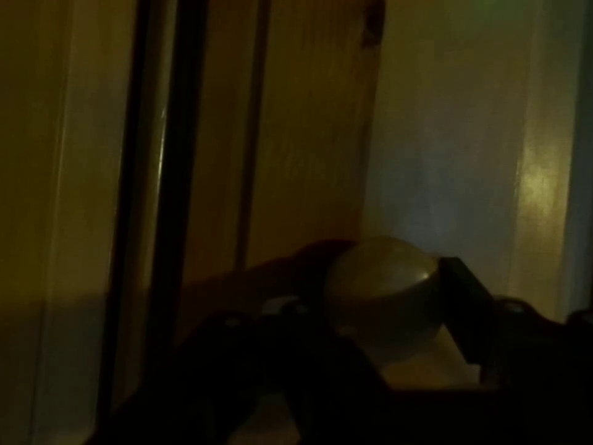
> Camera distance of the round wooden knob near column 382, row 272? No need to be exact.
15 centimetres
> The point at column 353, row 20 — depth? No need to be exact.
17 centimetres
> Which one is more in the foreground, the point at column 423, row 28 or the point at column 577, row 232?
the point at column 423, row 28
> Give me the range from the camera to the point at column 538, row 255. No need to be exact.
18 centimetres
